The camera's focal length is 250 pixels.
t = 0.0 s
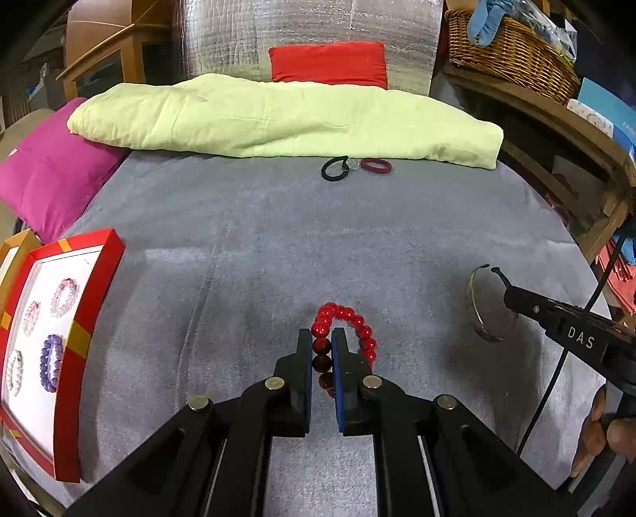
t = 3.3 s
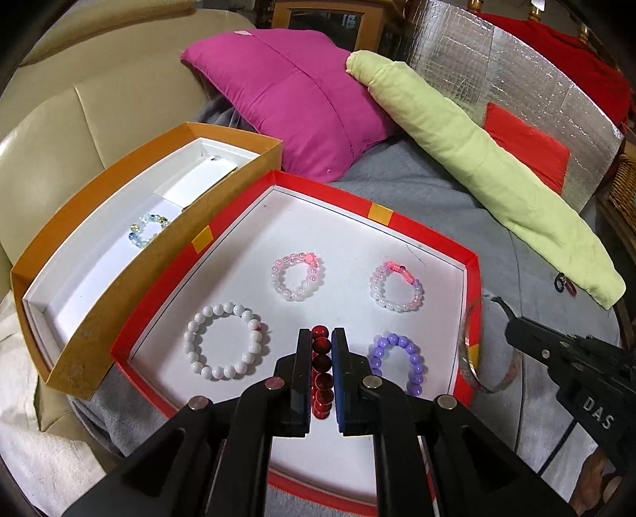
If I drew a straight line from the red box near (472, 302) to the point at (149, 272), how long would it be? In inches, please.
11.9
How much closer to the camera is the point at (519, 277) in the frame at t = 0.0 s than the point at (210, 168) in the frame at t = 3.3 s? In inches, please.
3.5
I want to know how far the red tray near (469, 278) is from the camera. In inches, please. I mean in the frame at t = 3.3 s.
9.3
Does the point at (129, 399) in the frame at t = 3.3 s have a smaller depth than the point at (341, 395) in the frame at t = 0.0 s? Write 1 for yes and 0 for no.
0
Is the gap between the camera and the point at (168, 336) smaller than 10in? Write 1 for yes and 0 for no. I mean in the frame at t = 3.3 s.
1
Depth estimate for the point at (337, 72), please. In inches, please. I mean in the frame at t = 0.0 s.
24.5
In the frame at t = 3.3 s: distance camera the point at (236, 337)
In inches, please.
7.3
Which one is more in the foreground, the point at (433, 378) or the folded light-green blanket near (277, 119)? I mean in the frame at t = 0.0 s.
point at (433, 378)
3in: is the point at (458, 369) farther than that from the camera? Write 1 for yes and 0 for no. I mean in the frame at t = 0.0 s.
1
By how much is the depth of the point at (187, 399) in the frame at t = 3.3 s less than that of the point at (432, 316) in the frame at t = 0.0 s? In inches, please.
1.2
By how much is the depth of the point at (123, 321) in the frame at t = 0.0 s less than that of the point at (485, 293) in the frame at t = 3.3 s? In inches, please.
3.3
